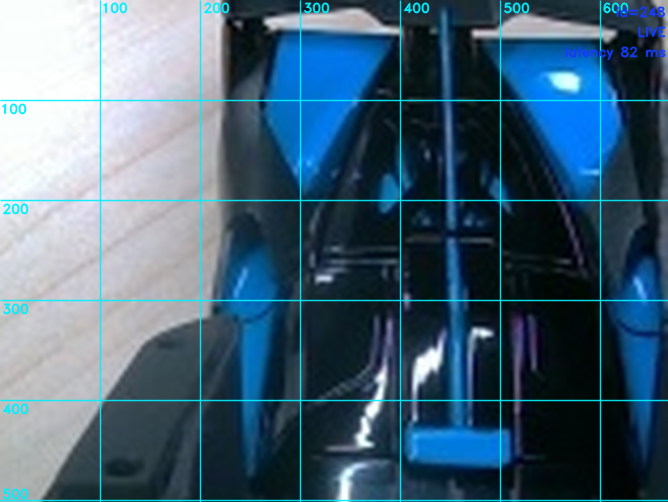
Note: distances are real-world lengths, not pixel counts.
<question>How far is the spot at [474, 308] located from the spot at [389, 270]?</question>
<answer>0.4 in</answer>
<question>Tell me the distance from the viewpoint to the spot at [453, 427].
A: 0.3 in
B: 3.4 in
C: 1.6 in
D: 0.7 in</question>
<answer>B</answer>
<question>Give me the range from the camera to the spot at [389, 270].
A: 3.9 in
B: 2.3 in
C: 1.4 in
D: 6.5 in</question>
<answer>A</answer>
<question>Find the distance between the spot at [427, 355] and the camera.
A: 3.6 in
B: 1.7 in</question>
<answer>A</answer>
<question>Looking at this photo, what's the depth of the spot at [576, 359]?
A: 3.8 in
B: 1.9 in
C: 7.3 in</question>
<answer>A</answer>
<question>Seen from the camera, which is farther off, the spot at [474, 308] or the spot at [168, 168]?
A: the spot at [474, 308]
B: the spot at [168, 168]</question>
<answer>B</answer>
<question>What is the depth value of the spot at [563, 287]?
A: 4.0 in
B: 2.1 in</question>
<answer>A</answer>
